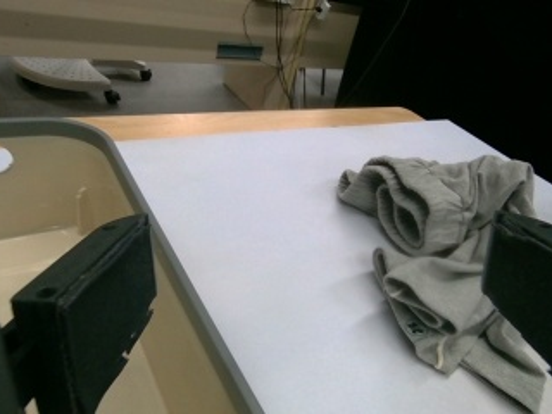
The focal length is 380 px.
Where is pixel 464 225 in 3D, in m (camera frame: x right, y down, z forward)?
(0.173, 0.017, 0.340)

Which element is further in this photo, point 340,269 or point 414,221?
point 414,221

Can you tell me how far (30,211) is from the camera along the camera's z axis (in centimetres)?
26.2

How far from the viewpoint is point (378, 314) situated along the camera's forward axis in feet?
0.965

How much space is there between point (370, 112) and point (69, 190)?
0.571 metres

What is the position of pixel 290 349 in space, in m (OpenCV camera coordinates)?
(0.010, 0.096, 0.253)

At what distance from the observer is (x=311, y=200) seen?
397 mm

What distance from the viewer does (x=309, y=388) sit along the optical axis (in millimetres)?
234

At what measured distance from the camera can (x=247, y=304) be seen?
0.274 m

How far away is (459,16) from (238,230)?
4.926 ft

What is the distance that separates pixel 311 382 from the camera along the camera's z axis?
238 millimetres

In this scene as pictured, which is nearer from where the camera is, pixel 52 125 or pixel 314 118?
pixel 52 125

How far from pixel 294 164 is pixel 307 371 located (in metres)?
0.259

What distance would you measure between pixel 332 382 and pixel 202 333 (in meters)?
0.129

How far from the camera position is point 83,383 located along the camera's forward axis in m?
0.064

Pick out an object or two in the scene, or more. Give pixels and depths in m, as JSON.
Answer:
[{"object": "beige bin", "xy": [128, 185], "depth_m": 0.210}]

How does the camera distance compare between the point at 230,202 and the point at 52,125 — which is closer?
the point at 52,125

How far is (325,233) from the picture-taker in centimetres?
35.9
